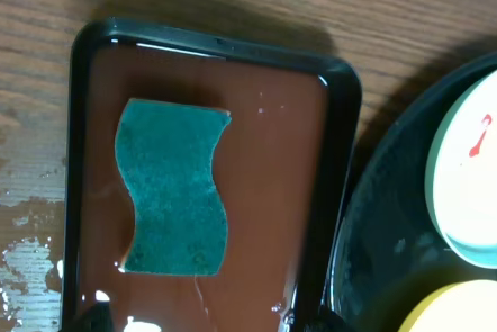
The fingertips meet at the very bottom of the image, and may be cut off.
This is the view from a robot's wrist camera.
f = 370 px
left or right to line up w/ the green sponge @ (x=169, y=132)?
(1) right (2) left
2

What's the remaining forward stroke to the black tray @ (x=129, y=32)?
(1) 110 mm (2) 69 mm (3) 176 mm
3

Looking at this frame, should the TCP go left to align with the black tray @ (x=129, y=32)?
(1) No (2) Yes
2

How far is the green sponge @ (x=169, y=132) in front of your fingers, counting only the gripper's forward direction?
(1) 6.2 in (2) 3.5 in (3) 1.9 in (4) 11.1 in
1

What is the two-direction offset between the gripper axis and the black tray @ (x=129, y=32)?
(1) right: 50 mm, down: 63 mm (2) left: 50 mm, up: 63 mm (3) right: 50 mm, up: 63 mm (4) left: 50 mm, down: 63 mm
2

